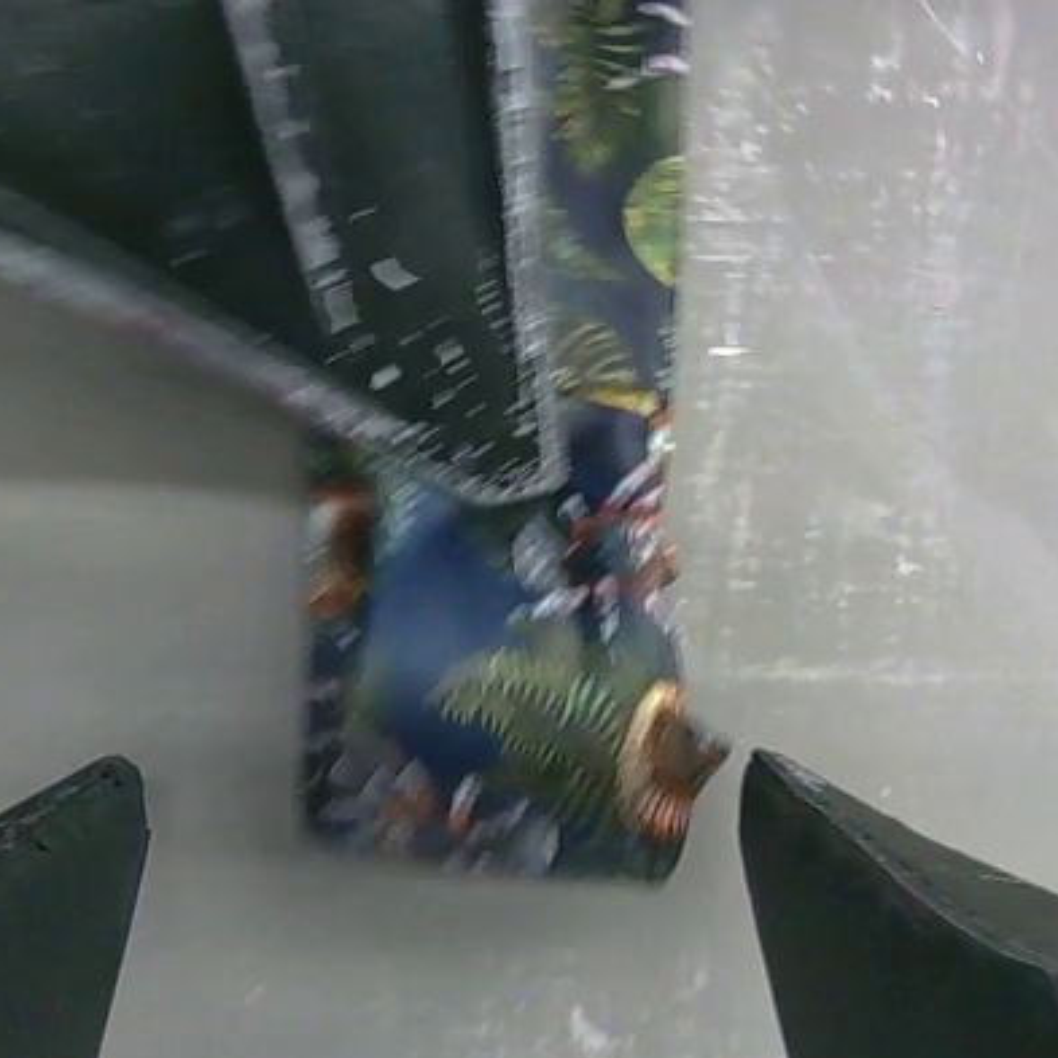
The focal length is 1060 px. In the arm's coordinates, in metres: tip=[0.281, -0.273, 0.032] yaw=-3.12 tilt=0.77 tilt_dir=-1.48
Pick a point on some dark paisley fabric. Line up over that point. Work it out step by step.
Dark paisley fabric: at (499, 698)
Spot straight below the gripper: (437, 783)
Error right in the image ≈ 0.009 m
Error up in the image ≈ 0.015 m
Image right, in the arm's axes = (cos(yaw), sin(yaw)) = (cos(-3.12), sin(-3.12)) = (-1.000, -0.022)
Image up, in the arm's axes = (-sin(yaw), cos(yaw)) = (0.022, -1.000)
Move = error right * image right + error up * image up = 0.009 * (-1.000, -0.022) + 0.015 * (0.022, -1.000) = (-0.009, -0.015) m
Goal = tip + move = (0.281, -0.273) + (-0.009, -0.015) = (0.272, -0.288) m
Distance to move = sqrt((-0.009)^2 + (-0.015)^2) = 0.017 m
Already lined up (within 0.02 m)? 0.017 < 0.02, so yes
